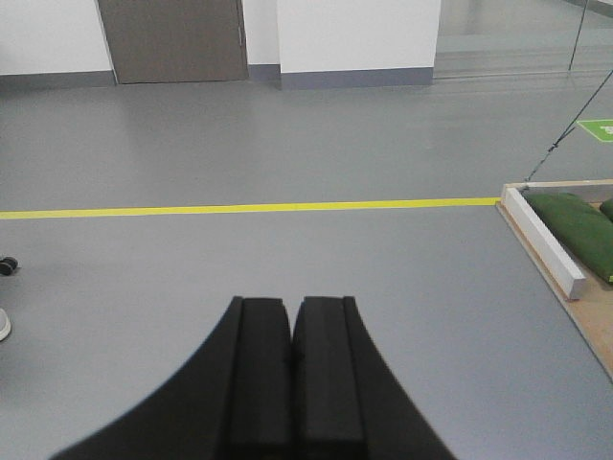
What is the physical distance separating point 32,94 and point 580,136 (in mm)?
3296

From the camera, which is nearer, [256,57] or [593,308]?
[593,308]

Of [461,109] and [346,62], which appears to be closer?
[461,109]

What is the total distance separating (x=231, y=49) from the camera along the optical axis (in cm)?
315.0

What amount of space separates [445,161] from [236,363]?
2106 mm

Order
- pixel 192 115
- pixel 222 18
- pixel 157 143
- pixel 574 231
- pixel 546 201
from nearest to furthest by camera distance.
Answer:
pixel 574 231 < pixel 546 201 < pixel 157 143 < pixel 192 115 < pixel 222 18

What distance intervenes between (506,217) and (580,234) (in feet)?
0.914

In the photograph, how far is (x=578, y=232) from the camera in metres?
1.461

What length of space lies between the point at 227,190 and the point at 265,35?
153.7 centimetres

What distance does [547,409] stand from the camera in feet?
3.474

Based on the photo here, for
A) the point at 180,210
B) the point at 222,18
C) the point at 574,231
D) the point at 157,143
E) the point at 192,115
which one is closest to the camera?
the point at 574,231

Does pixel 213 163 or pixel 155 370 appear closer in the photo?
pixel 155 370

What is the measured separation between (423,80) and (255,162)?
1411mm

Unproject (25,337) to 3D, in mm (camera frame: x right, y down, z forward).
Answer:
(-745, 360, 1323)

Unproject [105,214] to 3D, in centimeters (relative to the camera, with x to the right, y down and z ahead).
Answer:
(-73.4, 2.3, 185.4)

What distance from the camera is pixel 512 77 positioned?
117.12 inches

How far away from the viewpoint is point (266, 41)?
10.219ft

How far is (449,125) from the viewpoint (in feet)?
7.919

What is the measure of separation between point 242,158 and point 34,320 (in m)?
1.132

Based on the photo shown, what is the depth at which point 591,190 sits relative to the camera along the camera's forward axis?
1698 mm

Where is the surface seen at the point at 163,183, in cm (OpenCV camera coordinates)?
(-56.5, -10.7, 204.8)

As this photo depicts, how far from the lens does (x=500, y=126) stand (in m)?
2.359

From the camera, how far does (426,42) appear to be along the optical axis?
9.404 feet
